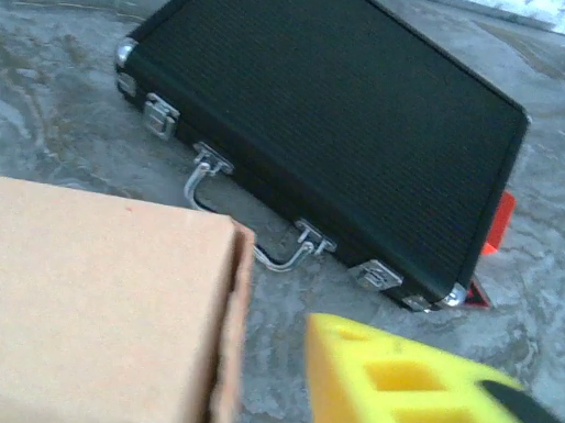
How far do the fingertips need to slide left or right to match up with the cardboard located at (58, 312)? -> left by 24mm
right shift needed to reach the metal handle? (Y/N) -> N
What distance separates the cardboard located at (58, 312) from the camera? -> about 54mm
